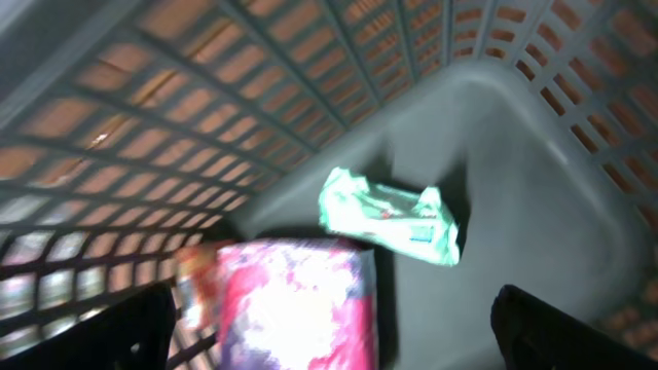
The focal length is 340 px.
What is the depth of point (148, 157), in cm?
20.3
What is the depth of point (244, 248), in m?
0.289
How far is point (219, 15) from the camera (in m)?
0.146
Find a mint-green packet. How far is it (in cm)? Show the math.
Location: (387, 216)
Endpoints: (321, 191), (457, 232)
Size in pixels = sqrt((457 - 321)^2 + (232 - 191)^2) = 142 px
Physical size ≈ 11.3 cm
Depth = focal length * physical size / size in pixels = 340 * 11.3 / 142 = 27.1 cm
